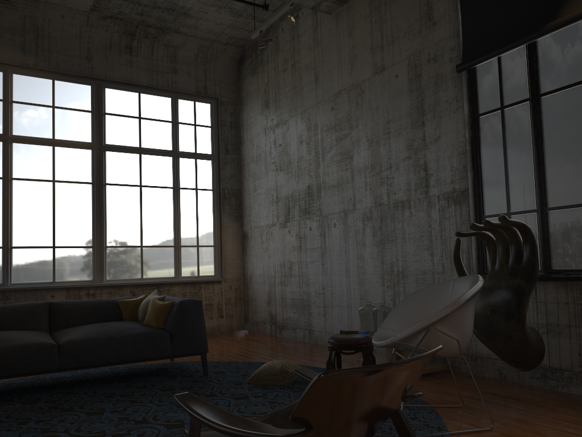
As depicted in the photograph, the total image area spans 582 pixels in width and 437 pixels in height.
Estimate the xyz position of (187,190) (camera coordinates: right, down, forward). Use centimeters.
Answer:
(-186, -79, 907)

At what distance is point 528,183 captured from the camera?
15.3 ft

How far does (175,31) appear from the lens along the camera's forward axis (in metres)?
8.71

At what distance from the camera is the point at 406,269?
230 inches

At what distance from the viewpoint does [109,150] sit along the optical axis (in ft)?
27.5

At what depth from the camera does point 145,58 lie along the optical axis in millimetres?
8762

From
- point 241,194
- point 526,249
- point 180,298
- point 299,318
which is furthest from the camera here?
point 241,194

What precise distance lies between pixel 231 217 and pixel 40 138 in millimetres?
3401

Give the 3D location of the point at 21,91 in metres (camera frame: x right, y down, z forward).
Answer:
(-4.15, -2.20, 7.76)

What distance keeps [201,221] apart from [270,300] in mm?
1961

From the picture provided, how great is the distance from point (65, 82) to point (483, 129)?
21.3ft

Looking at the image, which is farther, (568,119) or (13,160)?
(13,160)

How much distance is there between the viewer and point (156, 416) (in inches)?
155

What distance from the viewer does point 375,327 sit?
5473mm

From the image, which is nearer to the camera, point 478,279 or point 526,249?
point 478,279

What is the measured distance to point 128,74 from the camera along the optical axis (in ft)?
28.2

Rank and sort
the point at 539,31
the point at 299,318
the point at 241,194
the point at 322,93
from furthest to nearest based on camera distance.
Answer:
the point at 241,194, the point at 299,318, the point at 322,93, the point at 539,31

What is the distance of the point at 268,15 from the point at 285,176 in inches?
105

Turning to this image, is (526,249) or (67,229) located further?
(67,229)

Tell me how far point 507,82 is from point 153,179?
5955mm

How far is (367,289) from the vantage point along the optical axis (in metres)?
6.43

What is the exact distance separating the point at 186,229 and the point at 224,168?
137 centimetres

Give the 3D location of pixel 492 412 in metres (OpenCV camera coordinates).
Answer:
(1.51, 1.33, 3.77)
